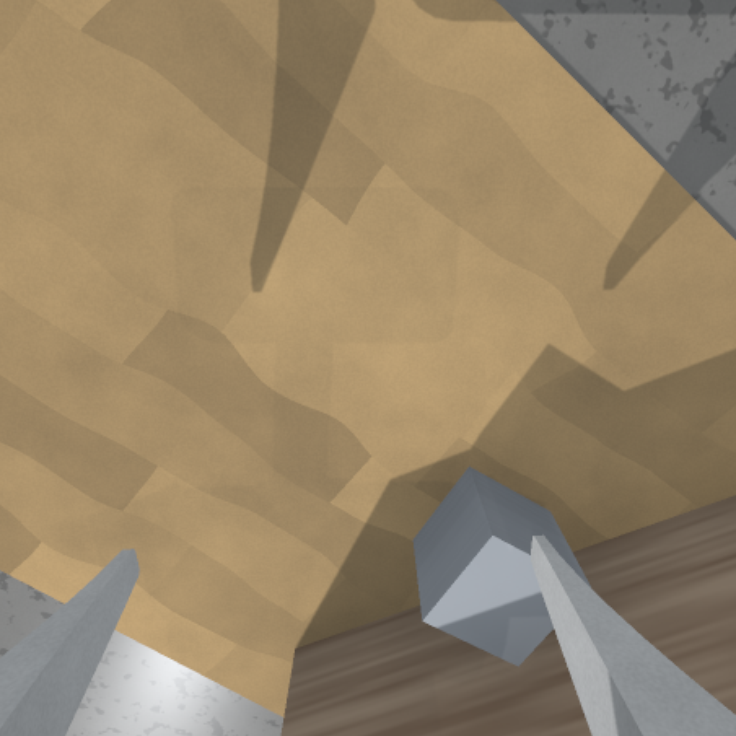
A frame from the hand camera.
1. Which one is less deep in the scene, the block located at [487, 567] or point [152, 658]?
block located at [487, 567]
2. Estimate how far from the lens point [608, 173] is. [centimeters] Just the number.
14.3
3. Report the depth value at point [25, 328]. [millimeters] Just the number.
162
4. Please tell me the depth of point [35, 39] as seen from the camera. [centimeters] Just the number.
13.3
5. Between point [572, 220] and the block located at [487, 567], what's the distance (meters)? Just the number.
0.106
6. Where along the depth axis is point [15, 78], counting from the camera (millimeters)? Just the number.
137
